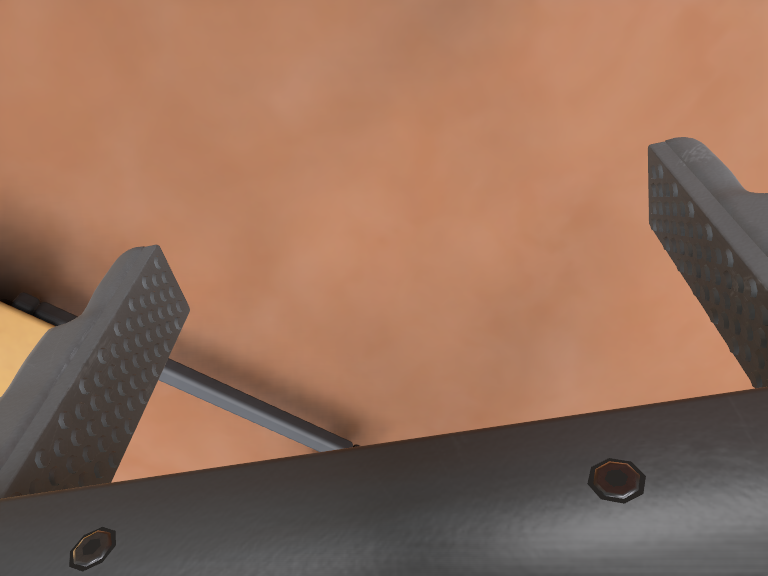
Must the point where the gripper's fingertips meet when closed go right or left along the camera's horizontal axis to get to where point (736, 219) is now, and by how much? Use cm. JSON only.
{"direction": "right", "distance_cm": 5.4}

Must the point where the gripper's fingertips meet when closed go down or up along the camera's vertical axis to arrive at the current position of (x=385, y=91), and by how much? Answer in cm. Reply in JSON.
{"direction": "up", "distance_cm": 5.1}

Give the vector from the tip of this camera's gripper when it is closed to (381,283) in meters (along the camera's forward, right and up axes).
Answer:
(0.103, -0.004, -0.011)

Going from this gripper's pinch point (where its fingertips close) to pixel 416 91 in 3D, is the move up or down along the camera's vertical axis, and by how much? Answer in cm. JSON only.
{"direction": "up", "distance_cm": 5.1}

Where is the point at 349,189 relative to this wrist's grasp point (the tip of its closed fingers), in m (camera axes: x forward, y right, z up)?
(0.080, -0.016, 0.022)

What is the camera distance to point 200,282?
257mm

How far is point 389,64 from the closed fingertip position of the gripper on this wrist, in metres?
0.08

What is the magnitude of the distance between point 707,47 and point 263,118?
14.1 cm

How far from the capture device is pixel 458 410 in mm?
292

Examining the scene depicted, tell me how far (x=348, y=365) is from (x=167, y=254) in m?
0.09

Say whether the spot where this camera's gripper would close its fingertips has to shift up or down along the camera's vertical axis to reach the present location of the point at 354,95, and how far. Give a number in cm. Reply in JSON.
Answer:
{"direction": "up", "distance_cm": 5.0}

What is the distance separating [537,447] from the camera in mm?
63

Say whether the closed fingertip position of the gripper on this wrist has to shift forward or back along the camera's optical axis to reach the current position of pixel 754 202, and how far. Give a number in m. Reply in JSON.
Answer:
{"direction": "back", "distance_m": 0.043}

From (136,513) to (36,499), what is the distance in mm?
14

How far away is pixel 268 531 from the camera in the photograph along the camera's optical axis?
6.2cm

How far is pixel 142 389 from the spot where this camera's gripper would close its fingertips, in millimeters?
65

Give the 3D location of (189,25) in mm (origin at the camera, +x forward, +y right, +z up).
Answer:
(203, -60, 81)

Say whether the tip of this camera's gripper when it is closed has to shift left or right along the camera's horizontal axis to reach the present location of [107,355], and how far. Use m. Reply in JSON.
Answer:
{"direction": "left", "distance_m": 0.056}

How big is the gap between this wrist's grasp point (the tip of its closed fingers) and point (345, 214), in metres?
0.09

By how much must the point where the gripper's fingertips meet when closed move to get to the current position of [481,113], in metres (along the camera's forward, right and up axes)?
(0.063, 0.028, 0.045)
